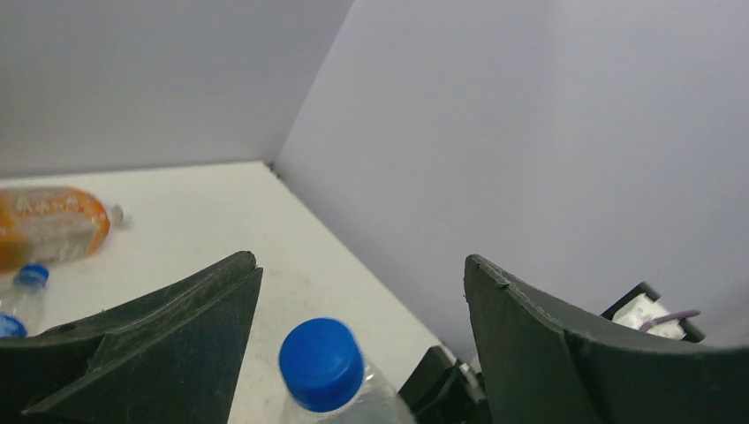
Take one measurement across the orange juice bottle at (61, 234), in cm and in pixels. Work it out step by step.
Real span ≈ 10.9 cm
Edge pixels: (61, 187), (61, 261)
Span in the image = 261 − 187 = 74 px
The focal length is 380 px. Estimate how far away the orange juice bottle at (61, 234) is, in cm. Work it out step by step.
Distance = focal length × real span / span in the image = 380 × 10.9 / 74 = 56.0 cm
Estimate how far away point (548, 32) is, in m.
0.691
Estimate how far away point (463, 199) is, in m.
0.823
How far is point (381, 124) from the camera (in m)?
0.894
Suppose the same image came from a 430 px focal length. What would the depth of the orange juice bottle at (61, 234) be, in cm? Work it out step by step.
Distance = focal length × real span / span in the image = 430 × 10.9 / 74 = 63.3 cm
